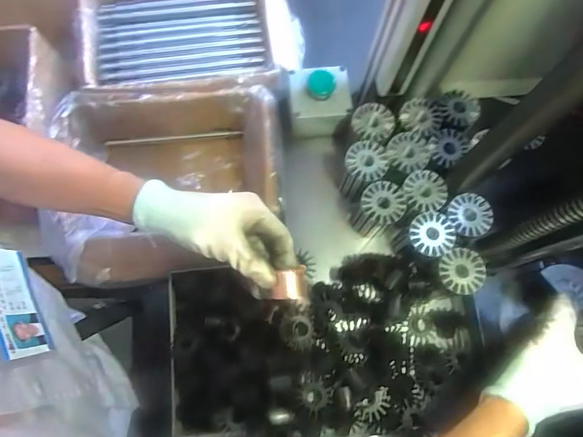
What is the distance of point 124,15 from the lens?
0.683 m

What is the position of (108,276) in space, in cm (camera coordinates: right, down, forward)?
(-25.5, 8.1, 60.0)

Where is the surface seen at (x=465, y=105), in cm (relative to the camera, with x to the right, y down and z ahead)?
(22.6, -14.6, 55.9)

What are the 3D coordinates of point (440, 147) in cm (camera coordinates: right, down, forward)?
(18.7, -9.0, 54.1)

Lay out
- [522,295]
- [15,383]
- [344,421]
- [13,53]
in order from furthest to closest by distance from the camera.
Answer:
1. [13,53]
2. [522,295]
3. [344,421]
4. [15,383]

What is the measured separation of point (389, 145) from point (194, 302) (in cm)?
32.4

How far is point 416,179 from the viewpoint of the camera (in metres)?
0.528

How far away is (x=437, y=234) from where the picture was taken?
1.678 feet

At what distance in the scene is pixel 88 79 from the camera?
616mm

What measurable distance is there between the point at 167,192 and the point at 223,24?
0.388 metres

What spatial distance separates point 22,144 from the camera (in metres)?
0.393

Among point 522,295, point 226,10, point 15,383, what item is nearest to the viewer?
point 15,383

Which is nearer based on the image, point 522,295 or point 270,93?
point 522,295

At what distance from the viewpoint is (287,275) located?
0.406 m

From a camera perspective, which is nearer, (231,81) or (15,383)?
(15,383)

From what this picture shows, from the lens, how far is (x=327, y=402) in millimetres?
501

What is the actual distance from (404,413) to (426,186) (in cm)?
26.9

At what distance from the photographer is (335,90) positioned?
22.46 inches

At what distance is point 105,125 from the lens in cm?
66.8

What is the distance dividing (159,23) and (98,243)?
36.2 centimetres

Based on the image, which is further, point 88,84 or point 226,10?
point 226,10

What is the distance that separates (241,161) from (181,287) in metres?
0.239

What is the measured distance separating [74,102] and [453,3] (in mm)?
500
